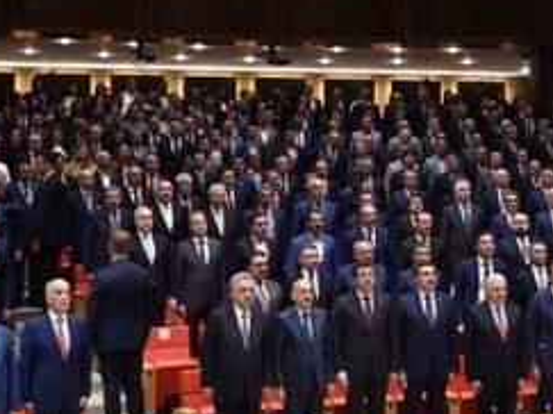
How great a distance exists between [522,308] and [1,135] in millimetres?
5672

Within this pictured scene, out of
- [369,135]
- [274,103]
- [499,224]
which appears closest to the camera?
[499,224]

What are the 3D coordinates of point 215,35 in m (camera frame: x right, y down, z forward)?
(-0.85, -2.40, 18.38)

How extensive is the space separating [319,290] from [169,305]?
4.15 feet

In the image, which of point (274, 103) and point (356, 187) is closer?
point (356, 187)

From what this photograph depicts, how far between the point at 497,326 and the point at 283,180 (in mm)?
3027

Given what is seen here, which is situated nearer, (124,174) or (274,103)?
(124,174)

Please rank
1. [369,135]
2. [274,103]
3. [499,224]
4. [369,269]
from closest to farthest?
[369,269] < [499,224] < [369,135] < [274,103]

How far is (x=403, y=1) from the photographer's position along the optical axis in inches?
742

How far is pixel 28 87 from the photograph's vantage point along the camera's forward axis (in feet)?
68.8

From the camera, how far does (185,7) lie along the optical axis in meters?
18.2

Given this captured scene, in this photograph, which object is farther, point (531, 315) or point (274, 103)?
point (274, 103)

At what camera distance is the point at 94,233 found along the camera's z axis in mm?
9727

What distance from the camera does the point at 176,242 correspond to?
973 cm

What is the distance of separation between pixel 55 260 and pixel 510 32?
10.3 metres

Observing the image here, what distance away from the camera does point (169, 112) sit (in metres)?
13.7

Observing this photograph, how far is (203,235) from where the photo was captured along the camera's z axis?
362 inches

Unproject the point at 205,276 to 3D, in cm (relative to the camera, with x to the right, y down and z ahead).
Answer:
(-49, 48, 923)

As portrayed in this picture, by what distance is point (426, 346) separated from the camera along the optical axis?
27.9ft

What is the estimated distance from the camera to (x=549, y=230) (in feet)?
32.9

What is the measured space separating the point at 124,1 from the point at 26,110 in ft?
13.8

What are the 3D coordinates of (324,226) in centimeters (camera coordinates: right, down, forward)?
(37, 15, 1010)

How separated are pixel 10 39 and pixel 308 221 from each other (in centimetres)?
983
